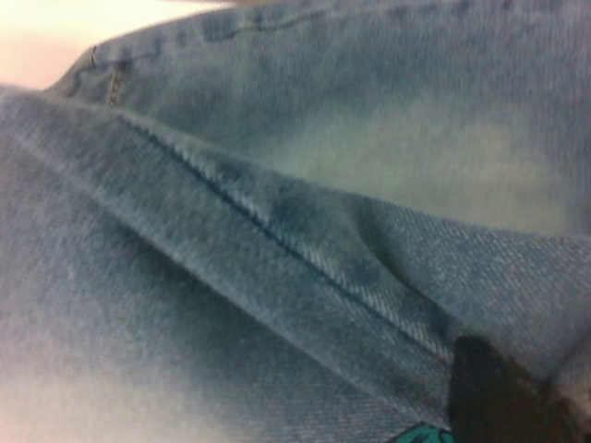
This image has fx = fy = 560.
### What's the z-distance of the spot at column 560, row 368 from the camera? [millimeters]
Somewhere near 115mm.

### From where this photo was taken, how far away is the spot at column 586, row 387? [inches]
Approximately 4.2in.

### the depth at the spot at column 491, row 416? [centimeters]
That's 9.2cm.

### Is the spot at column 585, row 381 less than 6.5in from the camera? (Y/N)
Y

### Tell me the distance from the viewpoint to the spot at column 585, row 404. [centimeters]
That's 10.7cm.

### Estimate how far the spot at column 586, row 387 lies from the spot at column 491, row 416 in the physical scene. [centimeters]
My estimate is 2.7cm.

